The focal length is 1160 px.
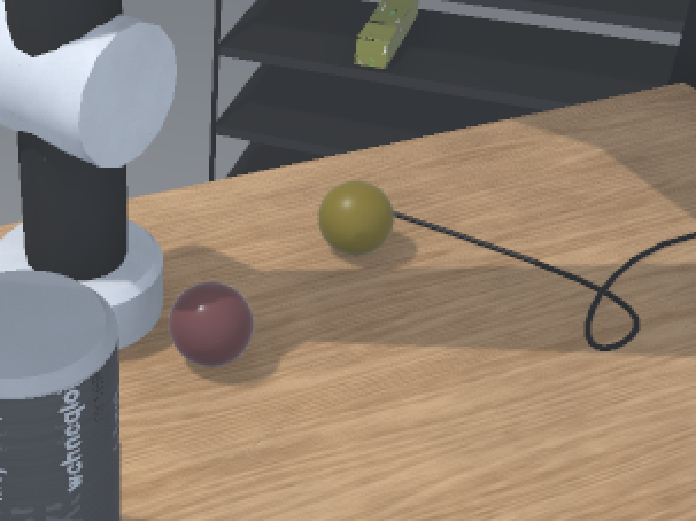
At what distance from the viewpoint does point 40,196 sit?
0.510 metres

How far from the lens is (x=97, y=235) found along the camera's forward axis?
52.5cm

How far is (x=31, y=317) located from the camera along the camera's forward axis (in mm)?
371

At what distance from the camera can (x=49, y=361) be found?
35.4cm

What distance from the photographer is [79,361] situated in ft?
1.170

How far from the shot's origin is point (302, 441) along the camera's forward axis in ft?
1.691

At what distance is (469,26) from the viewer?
1.796 m
